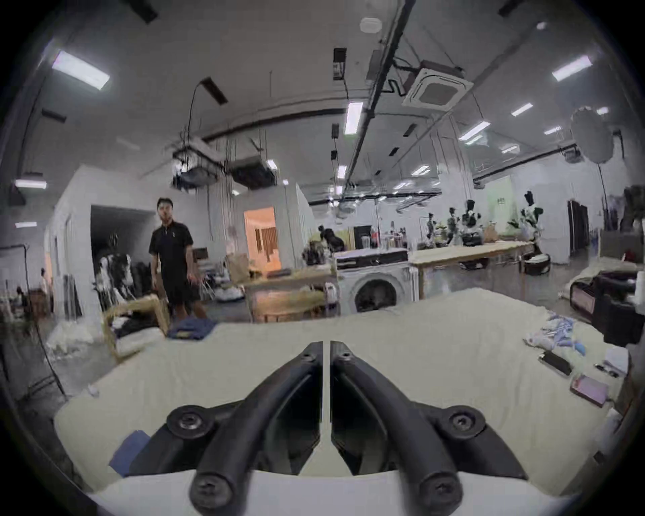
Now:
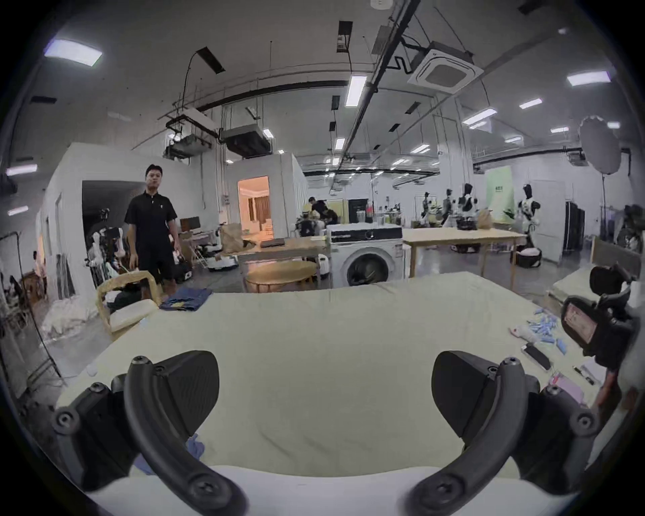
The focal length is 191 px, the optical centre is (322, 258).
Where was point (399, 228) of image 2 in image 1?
[405, 251]
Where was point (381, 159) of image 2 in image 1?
[383, 184]
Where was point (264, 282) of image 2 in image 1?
[272, 313]
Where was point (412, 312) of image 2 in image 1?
[422, 334]
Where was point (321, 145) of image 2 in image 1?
[324, 174]
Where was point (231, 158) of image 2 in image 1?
[237, 190]
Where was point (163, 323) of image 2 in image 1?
[167, 352]
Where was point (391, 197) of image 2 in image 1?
[395, 222]
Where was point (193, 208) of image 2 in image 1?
[201, 239]
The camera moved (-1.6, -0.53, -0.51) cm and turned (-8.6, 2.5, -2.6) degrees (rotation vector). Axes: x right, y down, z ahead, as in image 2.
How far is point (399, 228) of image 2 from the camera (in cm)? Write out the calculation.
Match in image 1: (405, 251)
Lens distortion: small
Corrected for the turn = (405, 251) rotated by (8.6, -2.5, 2.6) degrees = (397, 226)
Parallax in x = 397 − 399 = -2 px, too small to triangulate
Estimated depth ≈ 142.2 cm
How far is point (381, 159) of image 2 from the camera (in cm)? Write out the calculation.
Match in image 1: (383, 184)
Lens distortion: too large to triangulate
Estimated depth ≈ 750.1 cm
